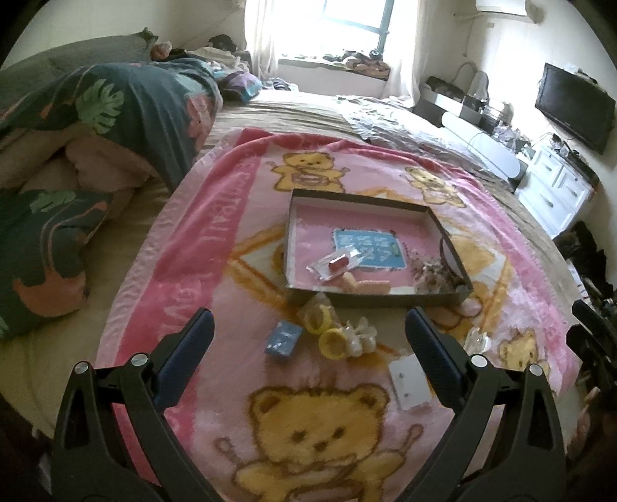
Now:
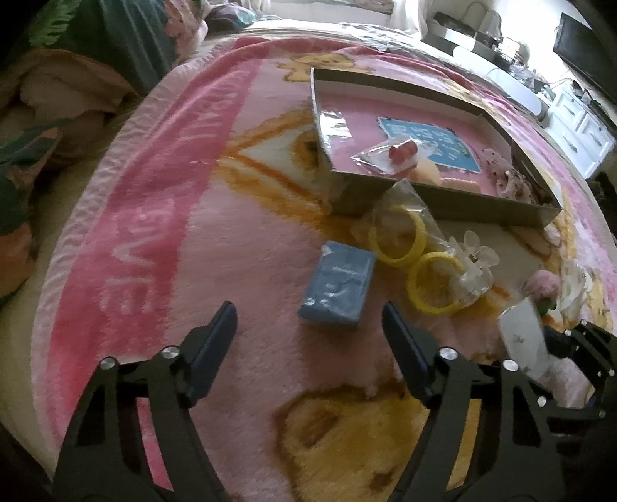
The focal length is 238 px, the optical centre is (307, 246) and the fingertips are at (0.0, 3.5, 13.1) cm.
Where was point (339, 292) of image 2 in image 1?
[282, 343]
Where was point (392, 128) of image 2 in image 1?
[342, 238]
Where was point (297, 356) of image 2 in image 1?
[262, 370]
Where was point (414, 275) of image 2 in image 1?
[324, 338]
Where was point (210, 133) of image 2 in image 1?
[221, 237]
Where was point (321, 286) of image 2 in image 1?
[274, 340]
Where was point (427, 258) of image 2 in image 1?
[328, 331]
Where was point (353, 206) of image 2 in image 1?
[299, 301]
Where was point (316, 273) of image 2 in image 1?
[273, 334]
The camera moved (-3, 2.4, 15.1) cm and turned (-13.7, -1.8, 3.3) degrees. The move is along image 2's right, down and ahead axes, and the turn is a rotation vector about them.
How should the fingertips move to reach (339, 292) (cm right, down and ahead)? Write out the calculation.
Same point in image 1: (282, 343)
Lens distortion: too large to triangulate
Depth: about 11.0 cm
Right of the camera = (x - centre x) * depth / focal length = (339 - 307) * 11.0 / 238 = 1.5 cm
Down from the camera = (y - centre y) * depth / focal length = (292 - 246) * 11.0 / 238 = 2.1 cm
Offset = (right, down, depth) - fingertips = (1.5, 2.1, 11.0) - (0.0, 3.5, 13.1) = (1.5, -1.4, -2.1) cm
Would the fingertips close on that exact spot? maybe
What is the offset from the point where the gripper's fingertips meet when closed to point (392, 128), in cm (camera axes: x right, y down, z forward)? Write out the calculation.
Same point in image 1: (342, 238)
Lens distortion: too large to triangulate
Depth: about 24.0 cm
Right of the camera: about 9.9 cm
Down from the camera: about -13.7 cm
Offset = (right, down, depth) - fingertips = (9.9, -13.7, 24.0) - (0.0, 3.5, 13.1) = (9.9, -17.2, 10.9) cm
Would the fingertips close on that exact spot? no
